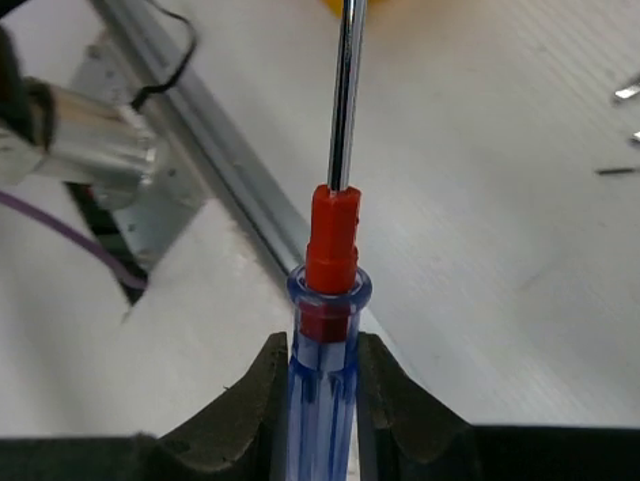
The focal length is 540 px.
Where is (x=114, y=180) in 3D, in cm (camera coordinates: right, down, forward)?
(-15.2, -4.5, 39.9)

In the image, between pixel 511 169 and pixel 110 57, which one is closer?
pixel 511 169

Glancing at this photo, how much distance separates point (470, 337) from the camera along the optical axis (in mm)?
280

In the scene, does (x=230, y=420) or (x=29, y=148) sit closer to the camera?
(x=230, y=420)

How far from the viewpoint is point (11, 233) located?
0.53 metres

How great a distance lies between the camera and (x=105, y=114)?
0.38 m

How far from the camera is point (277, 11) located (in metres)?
0.37

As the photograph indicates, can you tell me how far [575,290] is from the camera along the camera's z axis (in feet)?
0.83

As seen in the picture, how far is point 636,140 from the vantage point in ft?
0.80

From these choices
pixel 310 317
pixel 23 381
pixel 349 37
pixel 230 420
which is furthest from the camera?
pixel 23 381

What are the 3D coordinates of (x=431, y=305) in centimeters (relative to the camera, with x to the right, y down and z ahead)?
(6.2, 3.6, 29.4)

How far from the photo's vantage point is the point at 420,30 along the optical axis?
1.016ft

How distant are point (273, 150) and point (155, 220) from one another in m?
0.11

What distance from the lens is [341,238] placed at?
4.81 inches

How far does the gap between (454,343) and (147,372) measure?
244 mm

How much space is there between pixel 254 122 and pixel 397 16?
117mm

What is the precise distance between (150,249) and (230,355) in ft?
0.36

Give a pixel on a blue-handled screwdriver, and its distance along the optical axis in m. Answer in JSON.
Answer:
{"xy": [325, 408], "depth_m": 0.137}
